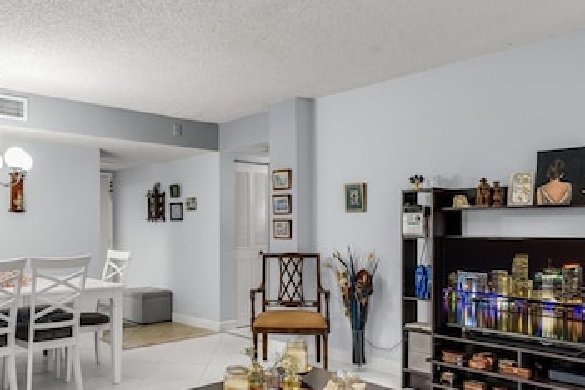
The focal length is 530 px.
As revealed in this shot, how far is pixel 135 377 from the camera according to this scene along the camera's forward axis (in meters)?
4.06

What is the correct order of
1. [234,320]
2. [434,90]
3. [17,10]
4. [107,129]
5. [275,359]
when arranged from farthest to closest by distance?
1. [234,320]
2. [107,129]
3. [434,90]
4. [17,10]
5. [275,359]

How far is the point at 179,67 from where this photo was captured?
13.3 ft

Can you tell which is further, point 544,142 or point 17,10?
point 544,142

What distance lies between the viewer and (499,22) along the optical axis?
11.3ft

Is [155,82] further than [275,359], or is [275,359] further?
[155,82]

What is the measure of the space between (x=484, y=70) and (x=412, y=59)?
0.51 metres

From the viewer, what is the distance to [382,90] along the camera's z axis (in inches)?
184

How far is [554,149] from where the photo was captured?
3689 mm

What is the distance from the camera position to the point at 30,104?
4.60 metres

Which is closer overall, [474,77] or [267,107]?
[474,77]

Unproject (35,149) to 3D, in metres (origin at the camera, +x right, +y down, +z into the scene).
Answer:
(-2.67, -0.48, 5.21)

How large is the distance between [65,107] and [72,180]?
96cm

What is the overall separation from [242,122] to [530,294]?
347 cm

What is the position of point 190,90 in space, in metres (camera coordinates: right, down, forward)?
(-0.93, -0.93, 4.71)

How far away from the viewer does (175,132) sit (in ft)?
19.0

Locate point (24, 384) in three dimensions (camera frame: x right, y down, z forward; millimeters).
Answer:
(-2069, 1458, 3764)

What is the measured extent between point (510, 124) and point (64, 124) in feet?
12.5

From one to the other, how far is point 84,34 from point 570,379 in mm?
3645

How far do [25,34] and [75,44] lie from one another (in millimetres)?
325

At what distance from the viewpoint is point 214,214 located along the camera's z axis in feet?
20.3

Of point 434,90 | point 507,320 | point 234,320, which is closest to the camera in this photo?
point 507,320

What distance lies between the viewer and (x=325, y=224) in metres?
5.02
